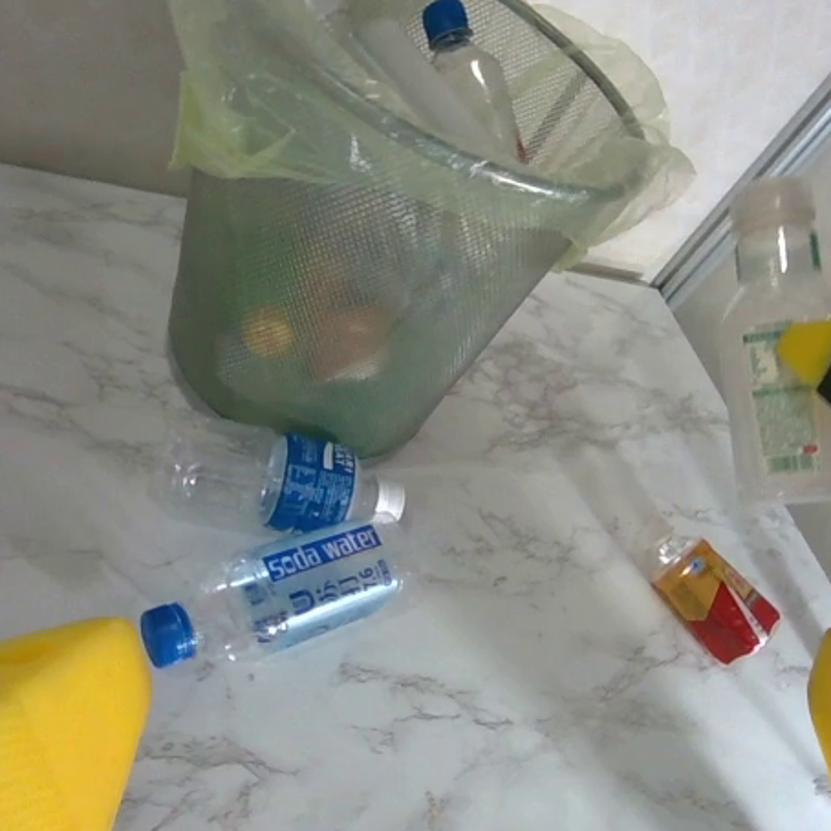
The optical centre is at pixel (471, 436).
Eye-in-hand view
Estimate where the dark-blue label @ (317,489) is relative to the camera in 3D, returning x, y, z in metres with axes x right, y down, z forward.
(-0.097, 0.034, 0.453)

